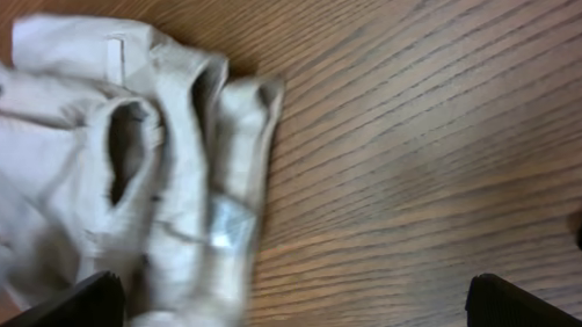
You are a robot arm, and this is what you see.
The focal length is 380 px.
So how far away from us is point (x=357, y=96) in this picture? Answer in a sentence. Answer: Relative to the camera, point (x=357, y=96) sits at a depth of 0.251 meters.
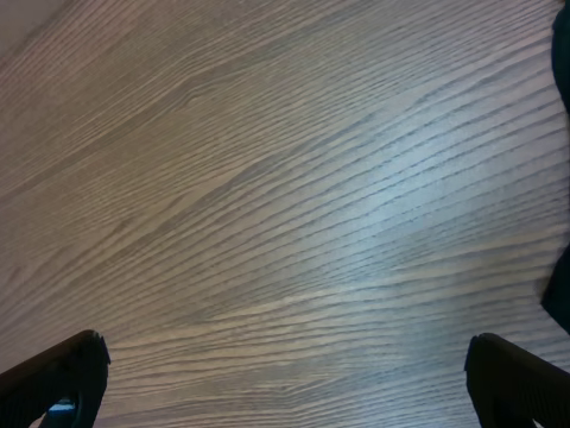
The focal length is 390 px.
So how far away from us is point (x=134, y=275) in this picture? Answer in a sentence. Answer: Relative to the camera, point (x=134, y=275) sits at a depth of 0.396 meters.
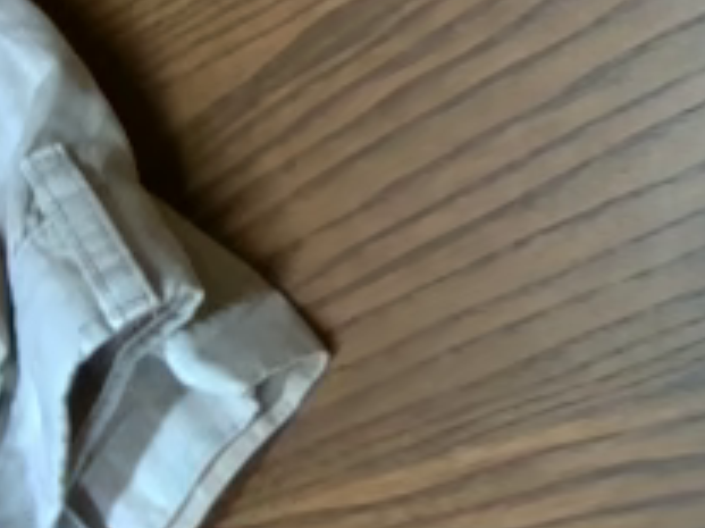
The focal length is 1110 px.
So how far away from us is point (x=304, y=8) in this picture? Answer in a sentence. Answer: Relative to the camera, point (x=304, y=8) sits at a depth of 0.296 meters.
